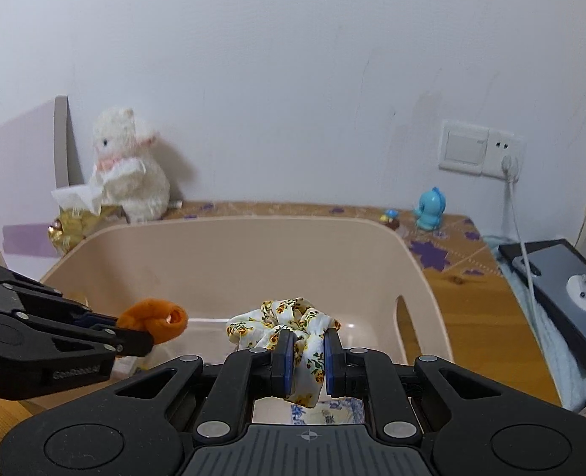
nearer of the surface at 388,80 and the surface at 67,174:
The surface at 388,80.
camera range to the surface at 393,189:
554 mm.
the surface at 180,119 camera depth:
550 mm.
lens-to-surface at 114,264 distance:
293 mm.
